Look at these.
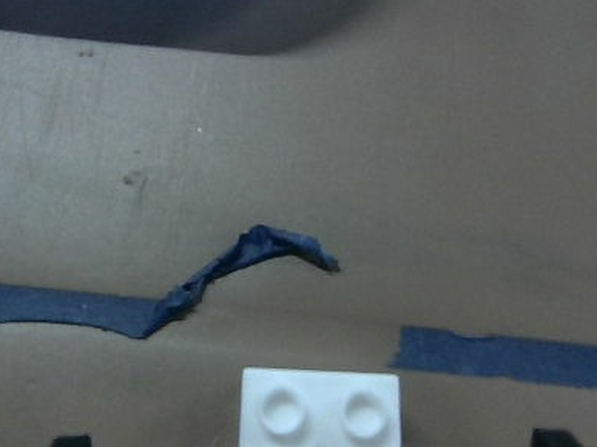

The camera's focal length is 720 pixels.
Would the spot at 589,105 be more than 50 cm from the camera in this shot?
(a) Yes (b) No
(b) No
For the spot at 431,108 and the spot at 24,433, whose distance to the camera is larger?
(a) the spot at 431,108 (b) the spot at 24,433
(a) the spot at 431,108
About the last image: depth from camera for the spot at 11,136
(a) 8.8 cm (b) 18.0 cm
(b) 18.0 cm
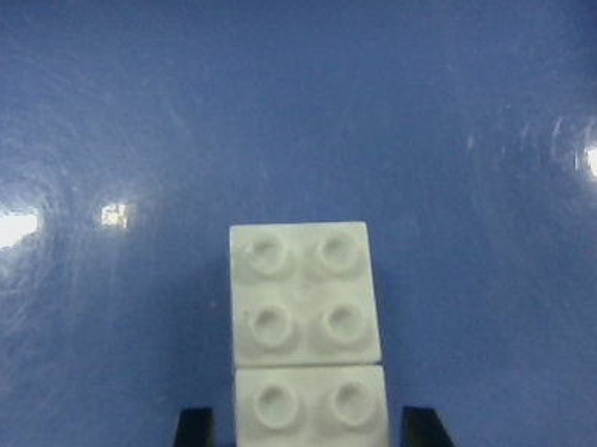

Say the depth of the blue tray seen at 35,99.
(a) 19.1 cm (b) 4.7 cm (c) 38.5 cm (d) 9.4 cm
(a) 19.1 cm
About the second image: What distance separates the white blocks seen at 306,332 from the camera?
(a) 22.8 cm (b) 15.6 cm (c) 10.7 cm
(b) 15.6 cm
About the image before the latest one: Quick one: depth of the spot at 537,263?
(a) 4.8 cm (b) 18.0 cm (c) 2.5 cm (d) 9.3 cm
(b) 18.0 cm
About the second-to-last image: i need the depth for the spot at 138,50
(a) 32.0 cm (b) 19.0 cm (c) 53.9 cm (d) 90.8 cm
(b) 19.0 cm
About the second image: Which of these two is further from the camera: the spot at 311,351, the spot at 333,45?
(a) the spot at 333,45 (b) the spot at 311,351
(a) the spot at 333,45
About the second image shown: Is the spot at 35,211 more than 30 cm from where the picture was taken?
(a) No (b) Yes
(a) No
